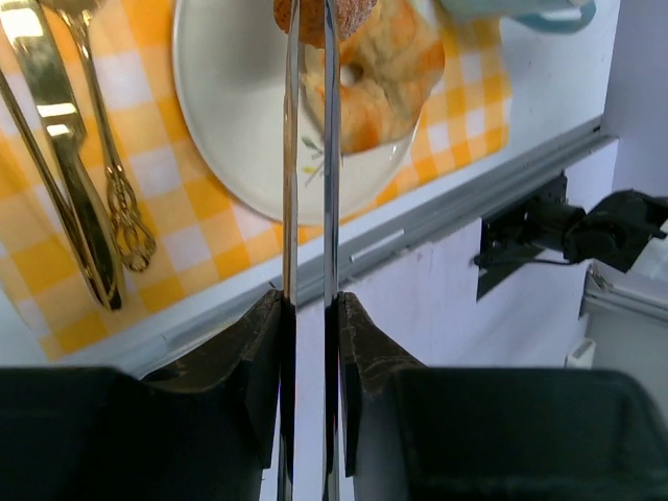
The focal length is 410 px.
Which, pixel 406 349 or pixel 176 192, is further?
pixel 406 349

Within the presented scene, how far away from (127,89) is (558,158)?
0.574m

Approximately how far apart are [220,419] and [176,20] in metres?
0.229

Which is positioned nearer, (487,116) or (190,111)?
(190,111)

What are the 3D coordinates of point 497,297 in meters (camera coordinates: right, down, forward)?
(0.244, 0.062, 0.581)

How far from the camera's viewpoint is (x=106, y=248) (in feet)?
0.792

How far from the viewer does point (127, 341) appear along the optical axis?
0.268 meters

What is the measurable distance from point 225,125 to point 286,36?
2.86 inches

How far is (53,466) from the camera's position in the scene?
0.033 metres

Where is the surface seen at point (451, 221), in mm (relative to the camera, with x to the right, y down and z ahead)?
(141, -37, 460)

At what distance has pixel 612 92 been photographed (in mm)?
644

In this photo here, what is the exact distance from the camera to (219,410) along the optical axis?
0.066m

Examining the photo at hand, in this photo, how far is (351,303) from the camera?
0.420ft

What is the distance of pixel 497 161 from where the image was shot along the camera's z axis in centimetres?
48.1

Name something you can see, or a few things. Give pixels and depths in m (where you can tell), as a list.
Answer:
- small brown bread (310,17)
- white plate (219,115): 0.255 m
- yellow checked cloth (459,115): 0.392 m
- round bun (381,73): 0.282 m

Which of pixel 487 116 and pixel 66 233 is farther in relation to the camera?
pixel 487 116

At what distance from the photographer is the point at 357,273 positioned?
38.7 cm

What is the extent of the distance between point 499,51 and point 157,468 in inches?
17.99
